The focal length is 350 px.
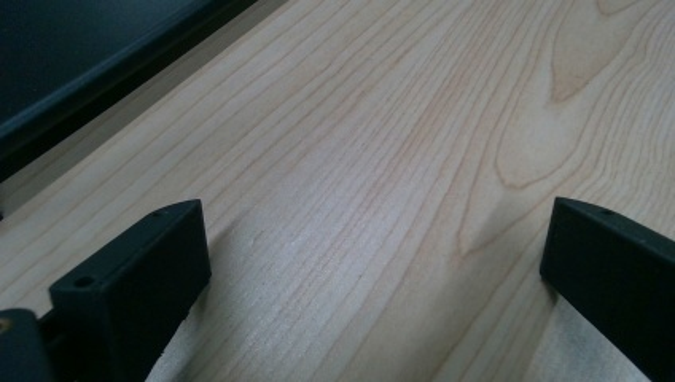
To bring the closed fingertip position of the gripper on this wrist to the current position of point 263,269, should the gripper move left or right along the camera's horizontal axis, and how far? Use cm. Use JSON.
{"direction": "left", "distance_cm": 3.8}

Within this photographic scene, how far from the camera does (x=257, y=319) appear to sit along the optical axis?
0.406ft

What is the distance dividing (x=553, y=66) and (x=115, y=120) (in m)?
0.221

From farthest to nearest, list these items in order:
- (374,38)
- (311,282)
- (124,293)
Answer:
(374,38), (311,282), (124,293)

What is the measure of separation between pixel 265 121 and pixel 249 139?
0.039 feet

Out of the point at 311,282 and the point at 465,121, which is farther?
the point at 465,121

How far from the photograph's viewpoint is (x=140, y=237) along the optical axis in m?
0.072

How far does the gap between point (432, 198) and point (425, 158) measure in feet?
0.064

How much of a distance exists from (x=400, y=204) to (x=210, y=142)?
89mm

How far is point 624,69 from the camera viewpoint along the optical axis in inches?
7.00

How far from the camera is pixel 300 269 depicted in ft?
0.432

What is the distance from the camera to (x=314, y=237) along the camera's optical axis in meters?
0.137

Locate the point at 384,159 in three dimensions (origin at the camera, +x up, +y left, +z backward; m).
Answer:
(0.014, -0.021, -0.153)

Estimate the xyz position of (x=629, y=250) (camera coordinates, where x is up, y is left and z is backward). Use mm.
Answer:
(-12, -61, -72)

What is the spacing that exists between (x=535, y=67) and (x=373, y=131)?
0.313 ft

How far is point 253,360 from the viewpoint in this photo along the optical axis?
0.118m

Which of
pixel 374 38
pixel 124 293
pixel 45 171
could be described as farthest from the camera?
pixel 374 38

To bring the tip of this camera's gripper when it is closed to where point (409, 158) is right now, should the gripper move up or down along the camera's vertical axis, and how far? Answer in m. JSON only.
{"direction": "up", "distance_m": 0.022}

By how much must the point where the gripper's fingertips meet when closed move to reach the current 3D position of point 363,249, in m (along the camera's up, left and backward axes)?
(-0.015, -0.001, -0.022)

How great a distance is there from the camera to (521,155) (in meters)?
0.154

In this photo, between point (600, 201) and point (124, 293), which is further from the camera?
point (600, 201)

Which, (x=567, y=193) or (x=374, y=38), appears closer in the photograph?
(x=567, y=193)

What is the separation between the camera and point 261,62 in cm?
18.0

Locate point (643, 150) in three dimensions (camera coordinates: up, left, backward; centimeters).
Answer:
(1.9, -13.9, -15.5)

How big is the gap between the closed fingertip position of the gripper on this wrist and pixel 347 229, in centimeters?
2.7

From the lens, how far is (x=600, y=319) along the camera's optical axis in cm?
8.1

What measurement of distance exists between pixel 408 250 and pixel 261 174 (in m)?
0.069
